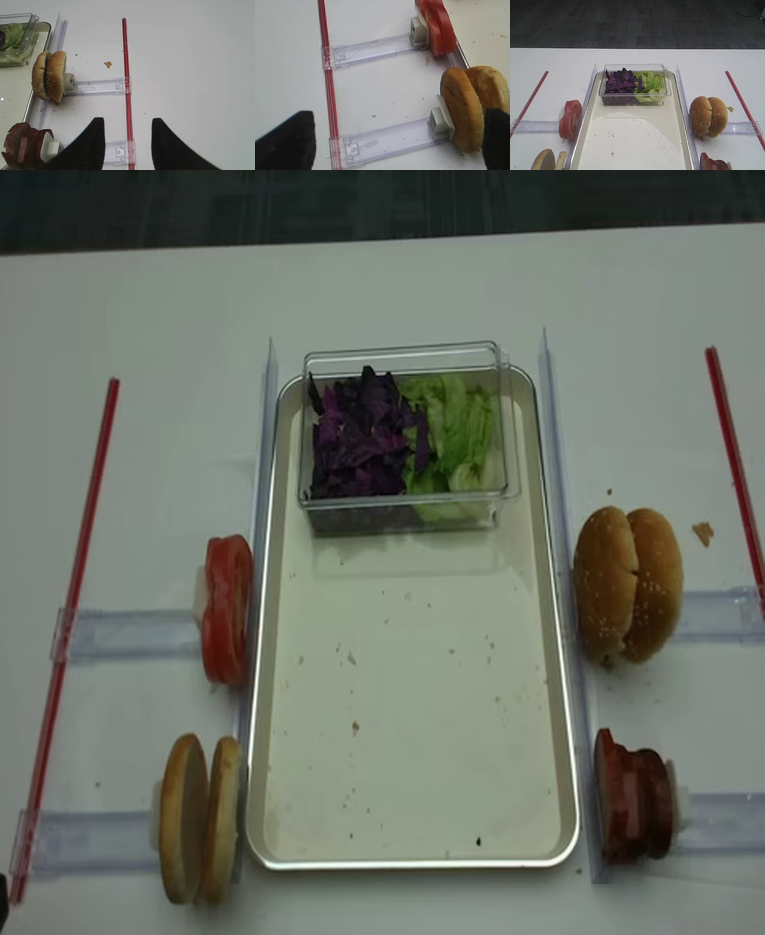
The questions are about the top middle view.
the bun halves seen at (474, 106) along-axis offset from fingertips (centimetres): 11.9
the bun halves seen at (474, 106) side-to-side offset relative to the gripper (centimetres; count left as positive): -7.0
